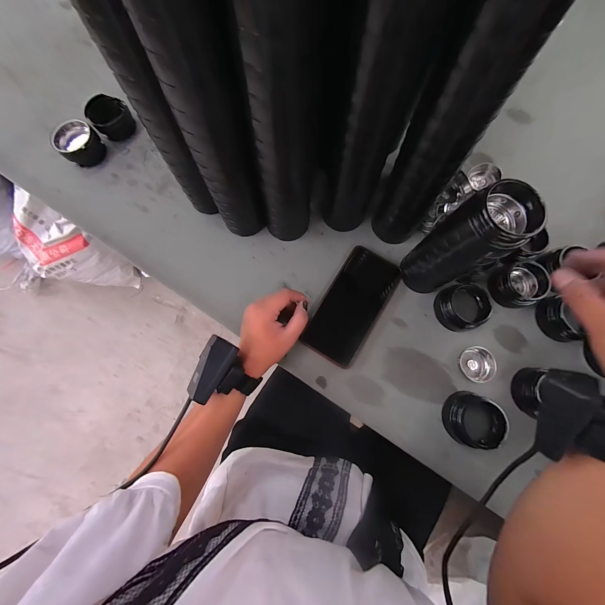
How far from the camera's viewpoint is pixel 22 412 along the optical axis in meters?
1.06

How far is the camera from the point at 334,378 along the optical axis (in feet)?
1.13

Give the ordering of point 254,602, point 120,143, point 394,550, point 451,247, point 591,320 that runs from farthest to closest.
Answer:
point 120,143 → point 394,550 → point 451,247 → point 591,320 → point 254,602

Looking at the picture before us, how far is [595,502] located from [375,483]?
0.727 ft

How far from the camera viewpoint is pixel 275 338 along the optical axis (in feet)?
0.99

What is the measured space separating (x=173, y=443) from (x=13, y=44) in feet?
2.37

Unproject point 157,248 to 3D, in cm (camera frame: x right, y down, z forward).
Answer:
(-21.6, -8.0, 38.2)

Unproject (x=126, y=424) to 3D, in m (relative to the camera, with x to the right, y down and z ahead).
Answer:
(-0.651, 0.452, 0.950)

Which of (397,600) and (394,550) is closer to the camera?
(397,600)

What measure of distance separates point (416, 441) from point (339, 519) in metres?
0.13

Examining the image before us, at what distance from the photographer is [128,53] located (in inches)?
8.23

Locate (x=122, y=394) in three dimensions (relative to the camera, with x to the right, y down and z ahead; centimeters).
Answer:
(-70.5, 36.1, 100.8)

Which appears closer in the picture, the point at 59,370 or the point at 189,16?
the point at 189,16

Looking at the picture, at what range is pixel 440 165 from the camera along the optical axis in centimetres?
25.7

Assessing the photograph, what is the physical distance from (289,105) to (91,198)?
0.37 metres

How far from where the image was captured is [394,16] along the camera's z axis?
157 millimetres

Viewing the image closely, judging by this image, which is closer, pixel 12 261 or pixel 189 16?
pixel 189 16

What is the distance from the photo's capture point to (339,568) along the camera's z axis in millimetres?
184

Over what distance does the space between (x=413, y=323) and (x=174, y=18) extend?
1.241 feet

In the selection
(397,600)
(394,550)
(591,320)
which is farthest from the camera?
(394,550)

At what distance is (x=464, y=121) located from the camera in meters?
0.21

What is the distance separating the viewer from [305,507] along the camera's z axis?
0.30 metres

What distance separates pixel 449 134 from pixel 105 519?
41.5 cm
